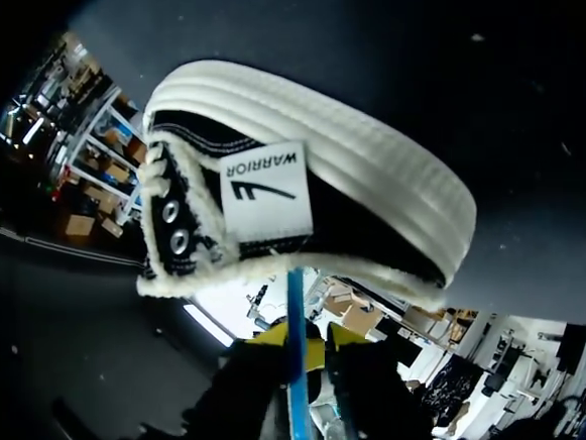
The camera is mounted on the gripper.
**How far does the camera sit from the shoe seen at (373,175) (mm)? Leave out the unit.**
70

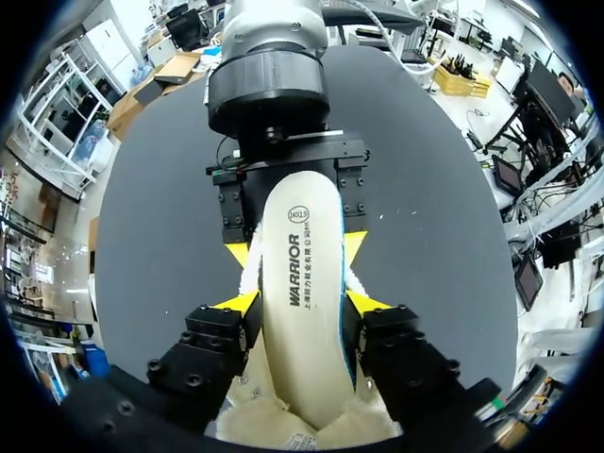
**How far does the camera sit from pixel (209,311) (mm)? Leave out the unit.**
71

